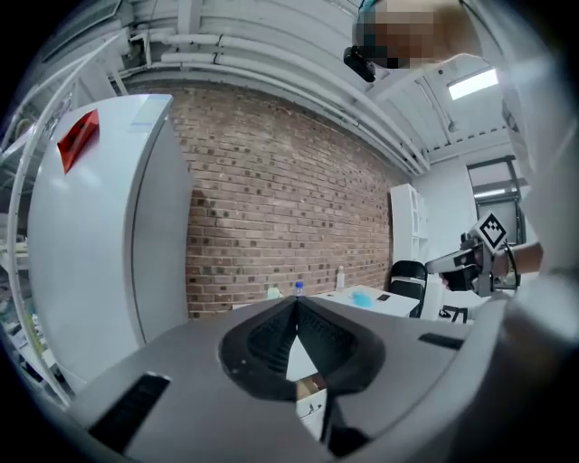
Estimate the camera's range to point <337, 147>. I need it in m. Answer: 1.267 metres
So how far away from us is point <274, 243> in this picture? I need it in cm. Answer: 92.9 centimetres
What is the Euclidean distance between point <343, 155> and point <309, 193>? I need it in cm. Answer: 67.5 centimetres
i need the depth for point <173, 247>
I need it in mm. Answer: 466 millimetres
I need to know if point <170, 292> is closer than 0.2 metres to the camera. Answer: no
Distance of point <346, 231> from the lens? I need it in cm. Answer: 123.3 centimetres
